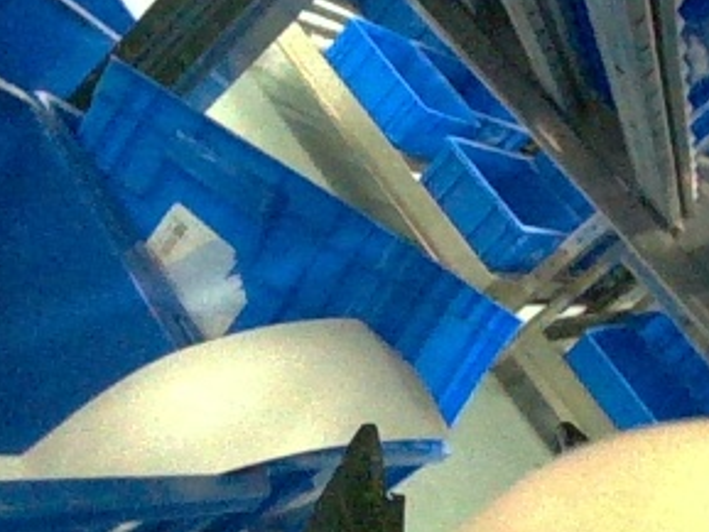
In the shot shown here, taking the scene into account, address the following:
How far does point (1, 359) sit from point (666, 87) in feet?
1.541

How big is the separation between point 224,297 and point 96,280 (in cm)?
10.6

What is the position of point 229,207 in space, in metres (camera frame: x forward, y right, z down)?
(0.725, -0.091, -0.044)

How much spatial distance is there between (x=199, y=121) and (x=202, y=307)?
0.450 ft

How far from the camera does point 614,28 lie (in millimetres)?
519

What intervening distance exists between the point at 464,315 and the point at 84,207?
305 millimetres

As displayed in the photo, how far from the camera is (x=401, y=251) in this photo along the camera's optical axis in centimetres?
74.8

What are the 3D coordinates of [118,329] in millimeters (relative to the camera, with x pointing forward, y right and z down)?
(644, -152, 41)

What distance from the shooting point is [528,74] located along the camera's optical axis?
2.851 ft

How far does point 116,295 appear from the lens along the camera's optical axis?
658mm

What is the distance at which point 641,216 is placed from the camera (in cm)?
82.8

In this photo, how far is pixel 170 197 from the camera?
0.714m

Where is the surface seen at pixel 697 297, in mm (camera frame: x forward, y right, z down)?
(793, 278, 26)

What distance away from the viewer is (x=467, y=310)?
0.791 meters

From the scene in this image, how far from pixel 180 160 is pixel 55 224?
9.7 centimetres

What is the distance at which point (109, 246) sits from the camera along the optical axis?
0.669 m

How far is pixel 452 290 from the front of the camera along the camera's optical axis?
2.572 ft
